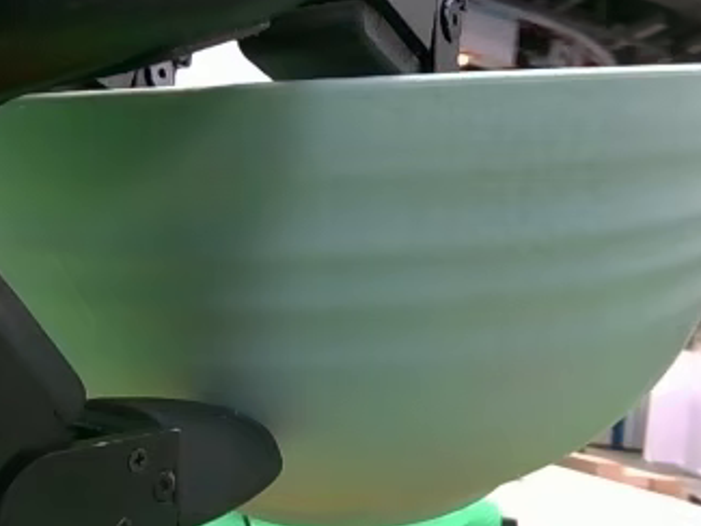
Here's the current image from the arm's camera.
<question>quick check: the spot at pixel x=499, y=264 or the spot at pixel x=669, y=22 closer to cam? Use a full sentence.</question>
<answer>Out of the spot at pixel x=499, y=264 and the spot at pixel x=669, y=22, closest to the camera is the spot at pixel x=499, y=264.</answer>
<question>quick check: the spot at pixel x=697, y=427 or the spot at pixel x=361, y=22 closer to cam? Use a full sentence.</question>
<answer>Out of the spot at pixel x=697, y=427 and the spot at pixel x=361, y=22, closest to the camera is the spot at pixel x=361, y=22.</answer>
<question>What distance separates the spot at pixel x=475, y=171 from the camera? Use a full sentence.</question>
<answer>The camera is separated from the spot at pixel x=475, y=171 by 91 millimeters.</answer>
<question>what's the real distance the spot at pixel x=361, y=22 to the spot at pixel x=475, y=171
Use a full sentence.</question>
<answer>A straight line from the spot at pixel x=361, y=22 to the spot at pixel x=475, y=171 would be 22 millimeters long.</answer>
